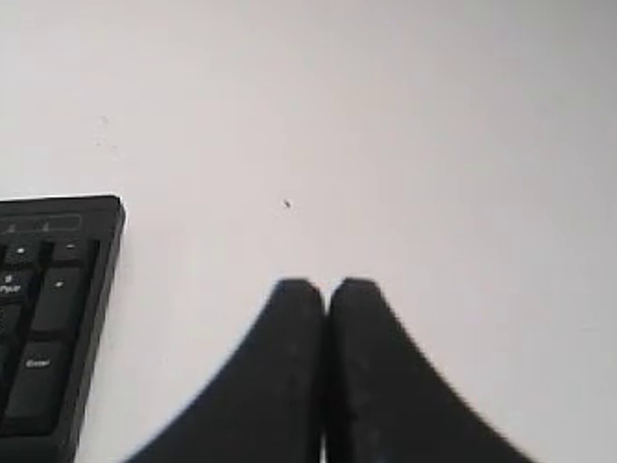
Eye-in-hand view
further back: the spot at (346, 130) or the spot at (109, 421): spot at (346, 130)
range to the spot at (337, 163) (cm): 43.3
the spot at (108, 43) depth (cm): 54.1
direct distance the spot at (109, 421)–the spot at (337, 163) (cm): 16.8
the spot at (87, 190) depth estimate (cm): 42.7
the spot at (102, 268) observed depth (cm): 36.0
direct distance the spot at (102, 268)–the spot at (436, 13) (cm): 29.0
the spot at (436, 13) camera depth (cm): 55.1
